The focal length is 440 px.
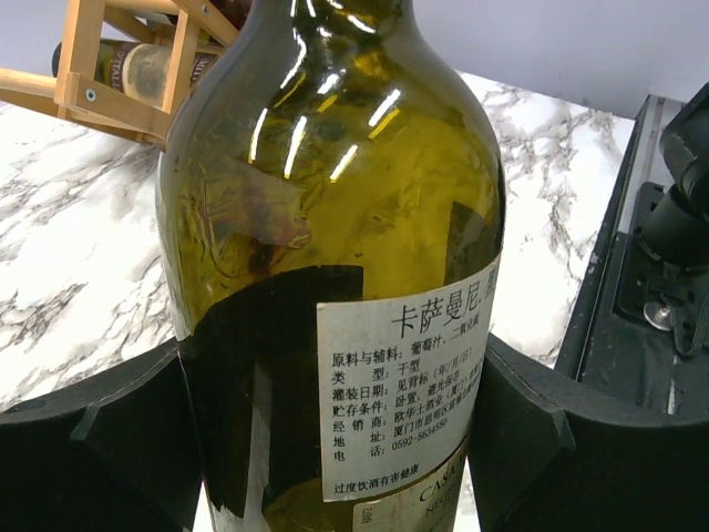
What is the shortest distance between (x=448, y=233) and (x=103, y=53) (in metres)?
0.477

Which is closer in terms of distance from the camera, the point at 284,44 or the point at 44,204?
the point at 284,44

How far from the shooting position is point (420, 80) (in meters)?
0.074

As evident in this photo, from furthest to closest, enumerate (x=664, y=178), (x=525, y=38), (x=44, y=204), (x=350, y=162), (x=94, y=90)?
(x=525, y=38) > (x=664, y=178) > (x=44, y=204) > (x=94, y=90) > (x=350, y=162)

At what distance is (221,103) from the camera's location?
7.3 centimetres

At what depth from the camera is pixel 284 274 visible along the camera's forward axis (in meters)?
0.068

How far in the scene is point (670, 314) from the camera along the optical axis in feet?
1.193

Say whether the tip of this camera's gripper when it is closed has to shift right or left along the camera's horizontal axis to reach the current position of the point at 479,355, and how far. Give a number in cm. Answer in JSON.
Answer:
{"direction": "right", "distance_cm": 3.2}

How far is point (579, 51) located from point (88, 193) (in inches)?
25.60

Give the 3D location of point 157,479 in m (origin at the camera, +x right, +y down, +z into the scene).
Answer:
(-0.044, 0.045, 0.094)

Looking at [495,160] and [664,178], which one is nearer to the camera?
[495,160]

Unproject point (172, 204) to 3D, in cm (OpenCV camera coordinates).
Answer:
(-3.3, -1.2, 7.6)

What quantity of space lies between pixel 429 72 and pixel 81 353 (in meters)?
0.360

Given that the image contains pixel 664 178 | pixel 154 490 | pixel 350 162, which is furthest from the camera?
pixel 664 178

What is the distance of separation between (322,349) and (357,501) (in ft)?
0.120

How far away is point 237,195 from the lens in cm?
6.8

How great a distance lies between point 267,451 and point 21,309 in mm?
384

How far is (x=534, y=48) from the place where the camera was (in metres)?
0.620

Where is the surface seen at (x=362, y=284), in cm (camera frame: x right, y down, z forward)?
(0.1, 0.2, 6.8)

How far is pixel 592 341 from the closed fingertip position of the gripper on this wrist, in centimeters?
28.9

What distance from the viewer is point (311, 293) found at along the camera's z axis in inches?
2.67

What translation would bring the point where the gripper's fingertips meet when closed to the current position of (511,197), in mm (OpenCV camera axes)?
(171, -98, 317)

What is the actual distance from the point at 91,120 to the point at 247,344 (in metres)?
0.414

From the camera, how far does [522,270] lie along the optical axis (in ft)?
1.313

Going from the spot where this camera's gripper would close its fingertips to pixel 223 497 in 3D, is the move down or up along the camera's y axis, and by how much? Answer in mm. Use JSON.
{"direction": "down", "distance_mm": 32}

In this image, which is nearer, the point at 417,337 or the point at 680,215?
the point at 417,337

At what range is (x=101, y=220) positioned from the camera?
1.410ft
